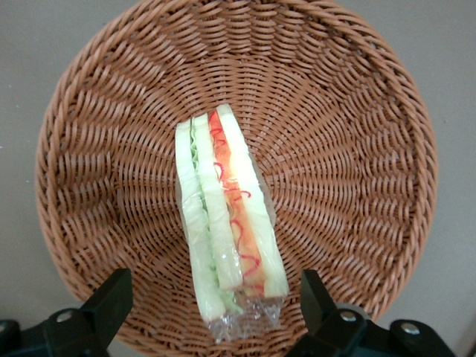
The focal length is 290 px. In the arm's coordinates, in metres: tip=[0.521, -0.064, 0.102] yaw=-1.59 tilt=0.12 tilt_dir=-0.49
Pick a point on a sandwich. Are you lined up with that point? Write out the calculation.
Sandwich: at (224, 231)
Going straight down, the gripper lands at: (218, 274)
Gap right in the picture ≈ 0.004 m
Gap up in the picture ≈ 0.024 m
Picture right, in the arm's axes = (cos(yaw), sin(yaw)) = (cos(-1.59), sin(-1.59)) = (-0.019, -1.000)
Picture up, in the arm's axes = (-sin(yaw), cos(yaw)) = (1.000, -0.019)
Move = gap right × picture right + gap up × picture up = 0.004 × (-0.019, -1.000) + 0.024 × (1.000, -0.019) = (0.024, -0.004) m
Target = tip + move = (0.521, -0.064) + (0.024, -0.004) = (0.545, -0.068) m
Distance to move = √(0.024² + (-0.004)²) = 0.024 m
Lined up (within 0.02 m)? 0.024 ≥ 0.02, so no
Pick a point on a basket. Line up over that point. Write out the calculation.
Basket: at (357, 111)
Going straight down, the gripper lands at: (218, 274)
Gap right in the picture ≈ 0.117 m
Gap up in the picture ≈ 0.105 m
Picture right, in the arm's axes = (cos(yaw), sin(yaw)) = (cos(-1.59), sin(-1.59)) = (-0.019, -1.000)
Picture up, in the arm's axes = (-sin(yaw), cos(yaw)) = (1.000, -0.019)
Move = gap right × picture right + gap up × picture up = 0.117 × (-0.019, -1.000) + 0.105 × (1.000, -0.019) = (0.103, -0.119) m
Target = tip + move = (0.521, -0.064) + (0.103, -0.119) = (0.624, -0.183) m
Distance to move = √(0.103² + (-0.119)²) = 0.157 m
Lined up before moving (within 0.02 m)? 0.157 ≥ 0.02, so no
